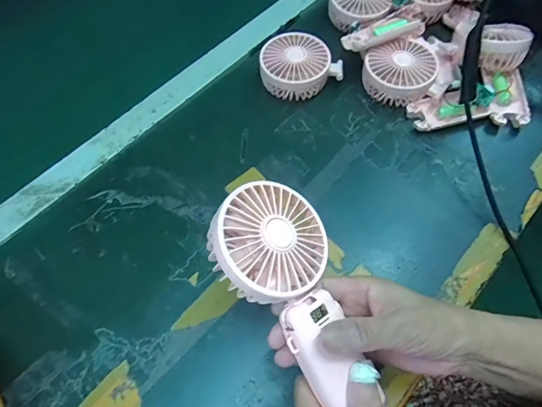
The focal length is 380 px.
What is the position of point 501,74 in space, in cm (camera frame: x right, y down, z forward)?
(29.4, -16.4, 48.4)

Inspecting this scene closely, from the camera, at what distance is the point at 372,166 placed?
0.447 metres

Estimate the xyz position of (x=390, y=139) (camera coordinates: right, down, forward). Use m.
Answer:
(0.146, -0.078, 0.465)

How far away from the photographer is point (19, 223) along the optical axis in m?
0.413

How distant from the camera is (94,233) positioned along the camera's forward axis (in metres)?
0.410

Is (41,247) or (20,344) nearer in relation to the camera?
(20,344)

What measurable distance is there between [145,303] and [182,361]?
6.7 centimetres

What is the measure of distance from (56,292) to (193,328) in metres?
0.147

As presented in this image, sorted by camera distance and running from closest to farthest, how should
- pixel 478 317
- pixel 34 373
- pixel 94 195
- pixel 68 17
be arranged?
pixel 478 317 < pixel 34 373 < pixel 94 195 < pixel 68 17

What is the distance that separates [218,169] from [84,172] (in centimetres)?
15.6

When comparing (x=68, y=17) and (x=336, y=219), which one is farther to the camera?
(x=68, y=17)

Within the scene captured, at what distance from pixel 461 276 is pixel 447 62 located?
0.873ft

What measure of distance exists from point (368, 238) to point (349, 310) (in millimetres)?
133

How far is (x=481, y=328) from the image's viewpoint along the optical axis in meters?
0.270

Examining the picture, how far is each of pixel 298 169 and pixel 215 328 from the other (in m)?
0.197

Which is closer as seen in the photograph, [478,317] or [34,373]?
[478,317]

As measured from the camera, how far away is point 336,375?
256mm

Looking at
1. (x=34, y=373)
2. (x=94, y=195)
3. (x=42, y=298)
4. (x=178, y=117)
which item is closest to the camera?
(x=34, y=373)

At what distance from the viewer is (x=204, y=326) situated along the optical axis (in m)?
0.364

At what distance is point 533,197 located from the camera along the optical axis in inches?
16.70

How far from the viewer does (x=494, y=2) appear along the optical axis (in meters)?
0.481

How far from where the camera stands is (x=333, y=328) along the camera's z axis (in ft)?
0.823

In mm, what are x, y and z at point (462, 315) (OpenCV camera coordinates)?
(136, 79, 269)
